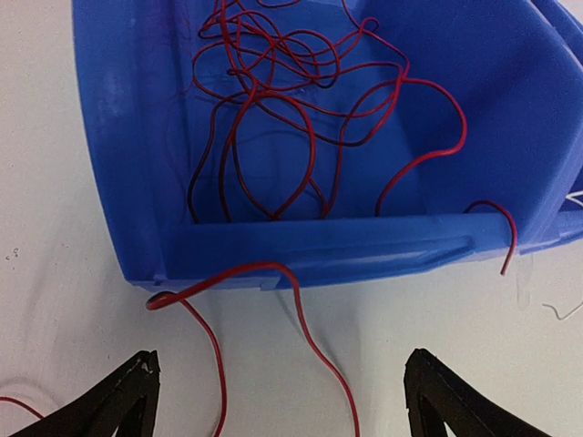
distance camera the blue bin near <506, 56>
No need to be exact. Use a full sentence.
The distance from the camera to the blue bin near <506, 56> is 10 cm.
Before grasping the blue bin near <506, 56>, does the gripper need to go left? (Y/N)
N
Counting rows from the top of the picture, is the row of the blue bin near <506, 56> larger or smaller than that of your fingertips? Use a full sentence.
The row number is smaller for the blue bin near <506, 56>.
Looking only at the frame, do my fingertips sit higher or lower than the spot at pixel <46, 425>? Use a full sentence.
The fingertips are higher in the frame.
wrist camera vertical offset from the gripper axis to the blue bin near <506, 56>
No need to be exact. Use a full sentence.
In the gripper's frame, the blue bin near <506, 56> sits relative to its pointing line, up or down, at 11 cm up.
